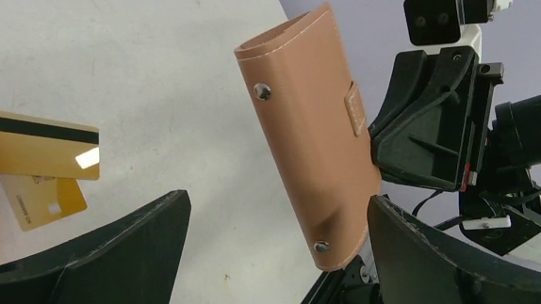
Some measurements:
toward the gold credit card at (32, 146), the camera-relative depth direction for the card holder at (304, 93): farther
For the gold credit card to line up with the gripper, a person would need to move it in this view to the right.
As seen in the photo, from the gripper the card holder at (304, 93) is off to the right.
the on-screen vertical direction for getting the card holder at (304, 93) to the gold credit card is down
